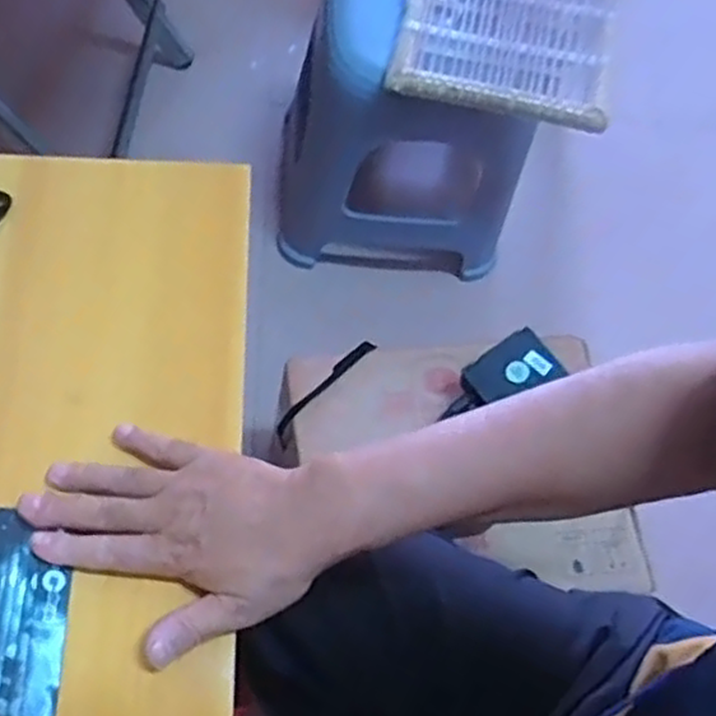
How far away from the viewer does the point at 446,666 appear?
57.5cm

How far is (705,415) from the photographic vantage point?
0.426 m

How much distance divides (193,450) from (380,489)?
0.118 m

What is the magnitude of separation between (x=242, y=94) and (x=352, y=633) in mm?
938

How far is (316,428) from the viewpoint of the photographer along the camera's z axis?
78.3 cm

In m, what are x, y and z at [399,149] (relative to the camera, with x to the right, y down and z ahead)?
(0.038, -0.239, 1.003)

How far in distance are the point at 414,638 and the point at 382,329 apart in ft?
2.176

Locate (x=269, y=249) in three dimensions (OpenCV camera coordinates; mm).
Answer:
(-132, -146, 1129)

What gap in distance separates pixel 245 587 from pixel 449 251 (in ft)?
2.615

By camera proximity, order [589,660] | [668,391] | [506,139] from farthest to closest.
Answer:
[506,139], [589,660], [668,391]

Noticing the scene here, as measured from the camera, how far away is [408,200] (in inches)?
42.31

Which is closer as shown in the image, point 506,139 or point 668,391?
point 668,391

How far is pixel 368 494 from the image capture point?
0.426 meters

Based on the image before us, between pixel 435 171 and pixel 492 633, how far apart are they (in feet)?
2.057

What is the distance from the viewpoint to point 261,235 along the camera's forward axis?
112.3 centimetres

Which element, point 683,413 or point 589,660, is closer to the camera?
point 683,413

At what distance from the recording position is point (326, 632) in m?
0.576

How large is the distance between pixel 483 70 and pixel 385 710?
0.678 m

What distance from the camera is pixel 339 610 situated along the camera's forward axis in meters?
0.579

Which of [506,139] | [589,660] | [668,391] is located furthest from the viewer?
[506,139]

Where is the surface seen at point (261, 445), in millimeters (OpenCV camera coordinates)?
(-131, 119, 1034)

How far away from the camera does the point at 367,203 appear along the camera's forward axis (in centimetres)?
106.1
